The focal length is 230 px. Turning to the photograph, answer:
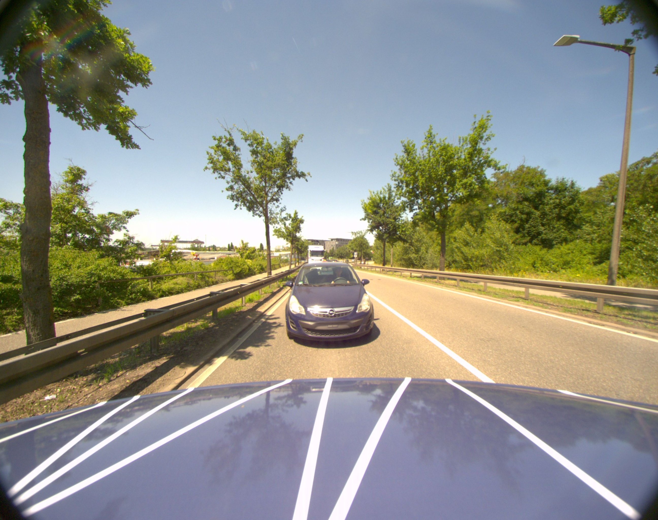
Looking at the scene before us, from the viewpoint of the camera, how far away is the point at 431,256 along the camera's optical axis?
90.3ft

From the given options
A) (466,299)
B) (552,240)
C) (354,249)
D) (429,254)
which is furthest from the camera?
(354,249)

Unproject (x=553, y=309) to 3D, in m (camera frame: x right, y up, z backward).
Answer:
(6.55, -1.38, -6.78)

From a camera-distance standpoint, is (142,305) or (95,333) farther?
(142,305)

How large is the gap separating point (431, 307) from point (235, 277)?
13.6m

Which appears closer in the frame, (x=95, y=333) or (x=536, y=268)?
(x=95, y=333)

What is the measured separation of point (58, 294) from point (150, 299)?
109 inches

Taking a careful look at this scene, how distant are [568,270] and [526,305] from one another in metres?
14.7

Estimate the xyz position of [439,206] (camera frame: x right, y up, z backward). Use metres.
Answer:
(6.60, 3.41, -13.97)

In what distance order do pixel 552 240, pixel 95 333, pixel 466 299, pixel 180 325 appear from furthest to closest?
pixel 552 240 → pixel 466 299 → pixel 95 333 → pixel 180 325

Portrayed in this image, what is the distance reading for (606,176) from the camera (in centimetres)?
3406

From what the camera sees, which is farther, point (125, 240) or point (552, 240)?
point (552, 240)

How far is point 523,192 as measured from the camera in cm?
2441

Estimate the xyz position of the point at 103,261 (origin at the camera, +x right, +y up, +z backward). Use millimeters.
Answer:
(-7093, 30, -7217)

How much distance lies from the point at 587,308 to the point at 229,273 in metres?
17.7

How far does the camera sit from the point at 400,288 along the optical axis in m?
12.4

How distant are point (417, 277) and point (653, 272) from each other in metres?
11.1

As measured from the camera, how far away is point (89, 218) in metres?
8.90

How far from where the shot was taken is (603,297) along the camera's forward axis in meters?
5.28

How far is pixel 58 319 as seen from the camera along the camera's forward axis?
548 centimetres

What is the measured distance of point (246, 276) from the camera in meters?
19.4

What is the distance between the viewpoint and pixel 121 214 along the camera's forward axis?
979 cm

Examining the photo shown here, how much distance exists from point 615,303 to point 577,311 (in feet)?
5.55
